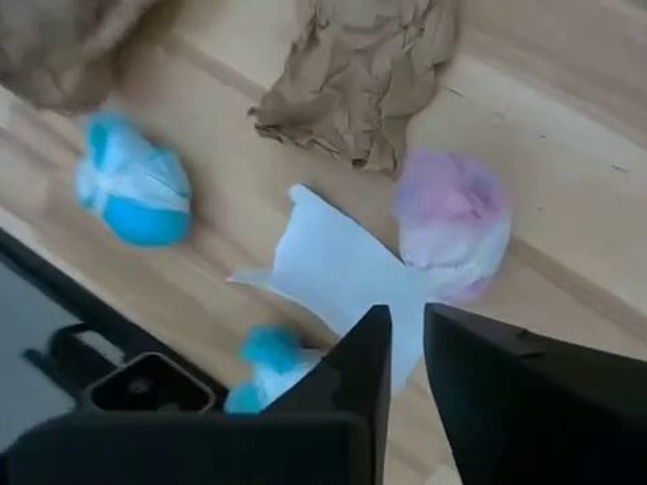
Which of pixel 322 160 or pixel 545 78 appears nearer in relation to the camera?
pixel 545 78

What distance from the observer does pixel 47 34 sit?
0.190 metres

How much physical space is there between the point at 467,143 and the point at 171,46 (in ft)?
0.452

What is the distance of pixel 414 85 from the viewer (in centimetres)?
16.2

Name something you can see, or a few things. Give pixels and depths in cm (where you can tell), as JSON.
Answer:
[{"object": "white paper scrap", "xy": [370, 303]}, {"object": "pink-purple wad", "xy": [456, 222], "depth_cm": 14.0}]

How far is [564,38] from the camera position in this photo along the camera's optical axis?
0.487 ft

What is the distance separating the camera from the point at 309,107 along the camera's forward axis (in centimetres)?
16.9

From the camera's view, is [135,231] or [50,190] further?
[50,190]

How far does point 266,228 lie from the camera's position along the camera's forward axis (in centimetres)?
20.3

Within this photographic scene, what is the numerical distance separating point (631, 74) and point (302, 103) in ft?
0.390

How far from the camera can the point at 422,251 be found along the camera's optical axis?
149 mm

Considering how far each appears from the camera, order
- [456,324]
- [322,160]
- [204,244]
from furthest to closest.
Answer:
1. [204,244]
2. [322,160]
3. [456,324]

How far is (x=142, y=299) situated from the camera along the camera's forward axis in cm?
23.4

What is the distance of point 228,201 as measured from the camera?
20.7 centimetres

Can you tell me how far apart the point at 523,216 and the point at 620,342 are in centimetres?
6.3

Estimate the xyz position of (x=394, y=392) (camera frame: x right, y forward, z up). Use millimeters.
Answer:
(32, 195, -68)

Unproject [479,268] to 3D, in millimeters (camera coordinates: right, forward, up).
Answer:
(55, 148, -9)
